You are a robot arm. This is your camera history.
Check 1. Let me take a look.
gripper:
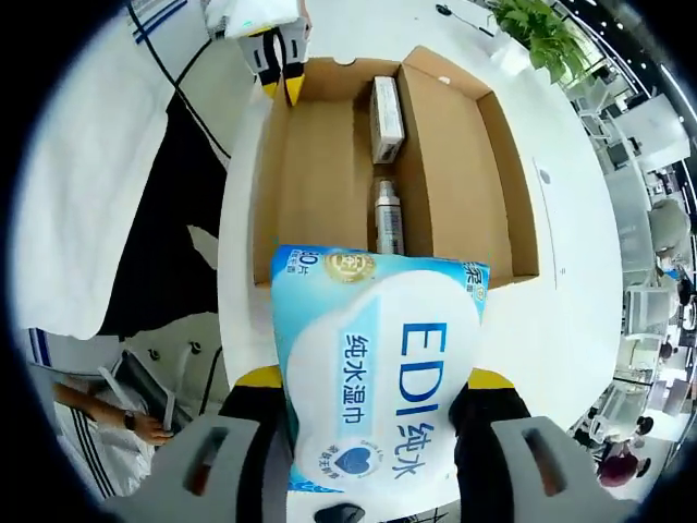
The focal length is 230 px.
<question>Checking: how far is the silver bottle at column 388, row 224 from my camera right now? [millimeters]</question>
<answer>253</answer>
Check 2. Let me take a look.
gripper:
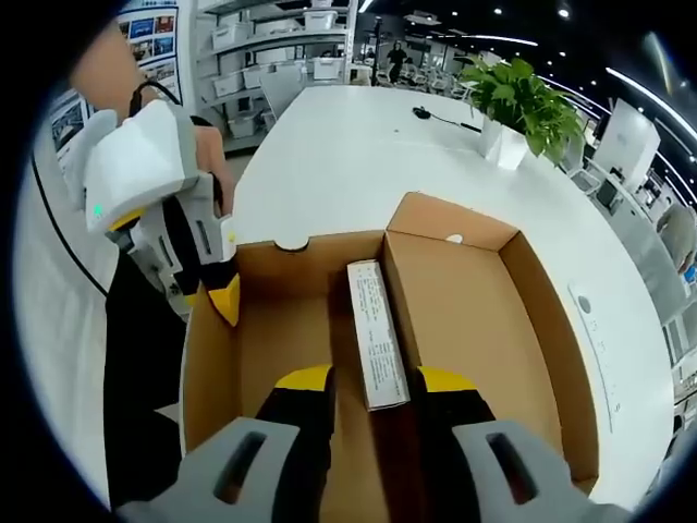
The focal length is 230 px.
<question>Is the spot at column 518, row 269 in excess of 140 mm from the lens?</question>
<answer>yes</answer>
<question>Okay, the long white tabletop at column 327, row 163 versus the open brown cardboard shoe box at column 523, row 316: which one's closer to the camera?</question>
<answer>open brown cardboard shoe box</answer>
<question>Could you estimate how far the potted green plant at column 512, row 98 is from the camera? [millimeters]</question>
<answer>338</answer>
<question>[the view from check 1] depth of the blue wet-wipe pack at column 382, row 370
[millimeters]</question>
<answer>70</answer>
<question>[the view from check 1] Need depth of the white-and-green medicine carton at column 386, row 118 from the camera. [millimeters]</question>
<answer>230</answer>
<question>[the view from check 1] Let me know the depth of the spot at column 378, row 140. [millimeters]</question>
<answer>245</answer>
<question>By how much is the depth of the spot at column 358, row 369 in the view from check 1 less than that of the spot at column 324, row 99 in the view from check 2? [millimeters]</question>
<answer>784</answer>
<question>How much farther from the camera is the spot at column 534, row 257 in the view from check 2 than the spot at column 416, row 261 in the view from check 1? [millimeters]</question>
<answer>118</answer>
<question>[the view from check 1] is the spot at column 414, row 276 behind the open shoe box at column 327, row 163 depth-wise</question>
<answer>no</answer>
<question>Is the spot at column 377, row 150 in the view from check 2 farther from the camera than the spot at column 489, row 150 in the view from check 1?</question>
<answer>yes</answer>
